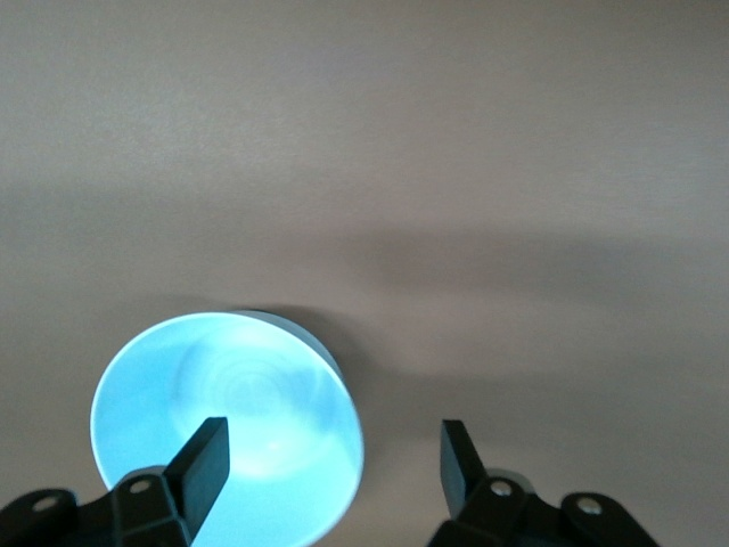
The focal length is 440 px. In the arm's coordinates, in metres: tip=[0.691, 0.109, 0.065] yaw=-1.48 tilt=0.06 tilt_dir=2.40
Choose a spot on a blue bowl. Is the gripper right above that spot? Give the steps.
Blue bowl: at (248, 367)
Where the gripper would land: (351, 368)
Gap right in the image ≈ -0.052 m
Gap up in the image ≈ 0.005 m
Image right, in the arm's axes = (cos(yaw), sin(yaw)) = (cos(-1.48), sin(-1.48)) = (0.091, -0.996)
Image up, in the arm's axes = (-sin(yaw), cos(yaw)) = (0.996, 0.091)
Move = gap right × image right + gap up × image up = -0.052 × (0.091, -0.996) + 0.005 × (0.996, 0.091) = (0.000, 0.052) m
New position = tip + move = (0.691, 0.109) + (0.000, 0.052) = (0.691, 0.161) m
Distance to move = √(0.000² + 0.052²) = 0.052 m
Lined up (within 0.02 m)? 0.052 ≥ 0.02, so no
